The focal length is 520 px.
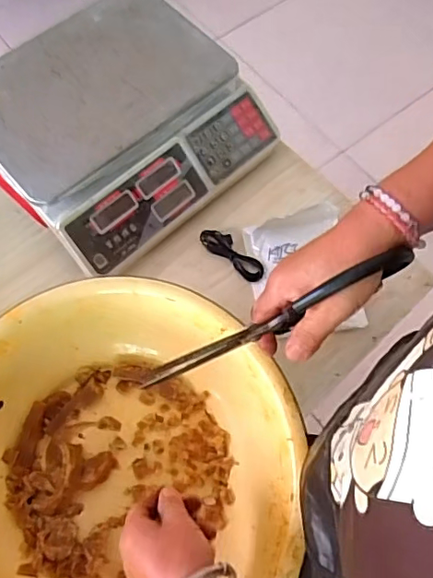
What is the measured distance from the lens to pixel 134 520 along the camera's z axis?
1.490 feet

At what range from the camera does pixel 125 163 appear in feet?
2.006

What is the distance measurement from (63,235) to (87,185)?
6.5cm

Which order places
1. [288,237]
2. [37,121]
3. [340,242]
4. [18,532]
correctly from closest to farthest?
[340,242] → [18,532] → [37,121] → [288,237]

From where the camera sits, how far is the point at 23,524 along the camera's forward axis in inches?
21.58

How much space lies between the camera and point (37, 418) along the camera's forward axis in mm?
562

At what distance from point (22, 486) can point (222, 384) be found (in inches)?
9.22

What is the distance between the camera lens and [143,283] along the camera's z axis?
0.533 meters

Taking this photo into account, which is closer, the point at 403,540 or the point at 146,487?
the point at 403,540

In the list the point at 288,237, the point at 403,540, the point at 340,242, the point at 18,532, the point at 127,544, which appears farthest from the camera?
the point at 288,237

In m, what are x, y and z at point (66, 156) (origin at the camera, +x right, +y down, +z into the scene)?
(-0.178, -0.158, 0.595)

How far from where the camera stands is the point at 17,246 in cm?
65.7

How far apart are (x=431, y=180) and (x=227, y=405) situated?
0.325 meters

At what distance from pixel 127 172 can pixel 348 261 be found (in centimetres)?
33.1

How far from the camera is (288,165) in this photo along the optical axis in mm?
720

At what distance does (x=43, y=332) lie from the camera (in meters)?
0.545

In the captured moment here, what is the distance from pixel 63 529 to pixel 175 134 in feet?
1.497

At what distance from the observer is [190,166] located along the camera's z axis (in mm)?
655

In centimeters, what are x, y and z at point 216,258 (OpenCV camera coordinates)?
(-0.2, -4.1, 67.6)

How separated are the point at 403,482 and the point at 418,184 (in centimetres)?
20.4

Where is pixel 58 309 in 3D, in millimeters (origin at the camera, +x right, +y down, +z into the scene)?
(-163, 20, 531)

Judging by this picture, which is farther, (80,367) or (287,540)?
(80,367)

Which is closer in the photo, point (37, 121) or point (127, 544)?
point (127, 544)
